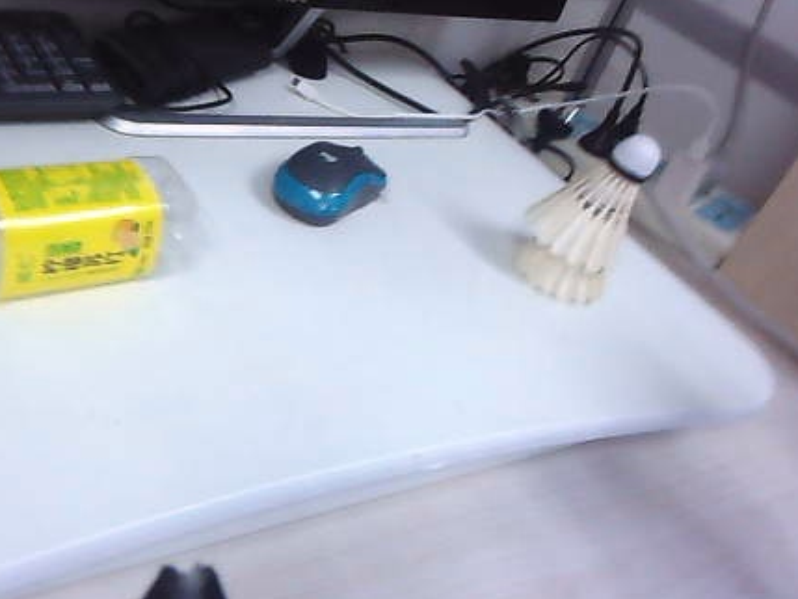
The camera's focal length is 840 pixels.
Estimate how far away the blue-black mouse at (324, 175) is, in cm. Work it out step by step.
Actual size ≈ 5.4 cm
Edges: (307, 146), (346, 213)
Size in pixels = sqrt((346 - 307)^2 + (213 - 146)^2) = 78 px
Distance = focal length * actual size / size in pixels = 840 * 5.4 / 78 = 58.2 cm
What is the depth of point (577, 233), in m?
0.539
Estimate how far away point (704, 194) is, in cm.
79.8
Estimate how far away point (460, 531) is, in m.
0.465
